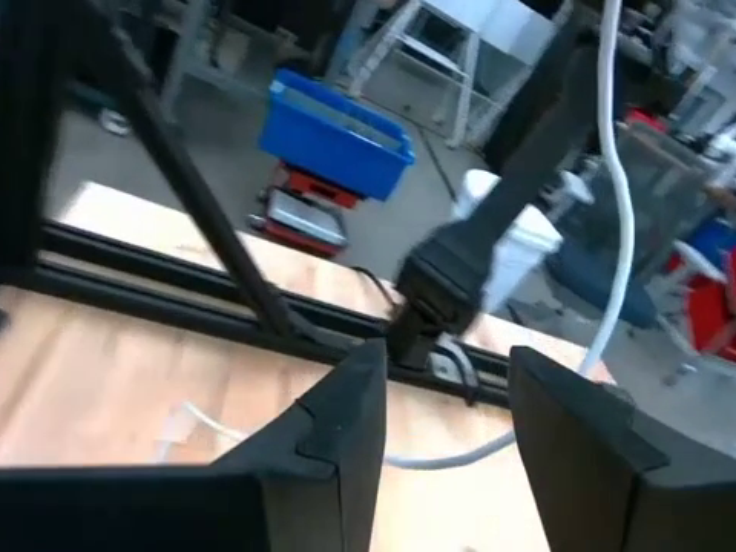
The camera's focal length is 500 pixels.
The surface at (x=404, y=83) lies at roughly 4.48 m from the camera.
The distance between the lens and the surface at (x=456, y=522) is 0.41 m.
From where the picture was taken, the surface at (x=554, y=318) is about 2.19 m away.
